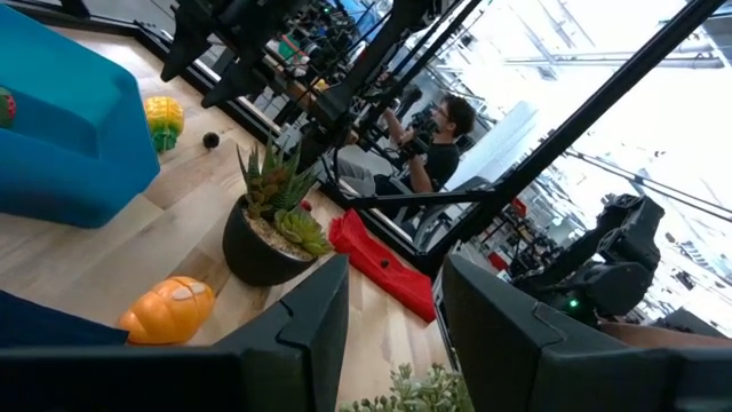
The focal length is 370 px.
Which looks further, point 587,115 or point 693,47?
point 693,47

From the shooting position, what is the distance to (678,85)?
3.111 m

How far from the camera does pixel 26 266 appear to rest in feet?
0.766

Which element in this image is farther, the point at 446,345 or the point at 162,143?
the point at 446,345

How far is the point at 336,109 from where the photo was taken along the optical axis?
0.720m

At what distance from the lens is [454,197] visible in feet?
2.635

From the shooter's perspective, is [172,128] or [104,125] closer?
[104,125]

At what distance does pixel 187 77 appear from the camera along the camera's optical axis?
698 millimetres

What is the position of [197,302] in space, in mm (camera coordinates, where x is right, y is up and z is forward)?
(-125, -68, 269)

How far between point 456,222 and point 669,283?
371.0 cm

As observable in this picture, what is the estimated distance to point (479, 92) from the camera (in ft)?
14.511

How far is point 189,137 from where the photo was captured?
528 mm

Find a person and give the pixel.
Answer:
[440, 136]

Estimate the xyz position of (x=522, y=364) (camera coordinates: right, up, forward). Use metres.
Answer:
(0.027, -0.027, 0.063)

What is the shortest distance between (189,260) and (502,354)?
334 millimetres

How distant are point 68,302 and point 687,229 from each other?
4725mm

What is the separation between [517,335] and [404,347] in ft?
1.617

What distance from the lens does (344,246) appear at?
0.608 meters
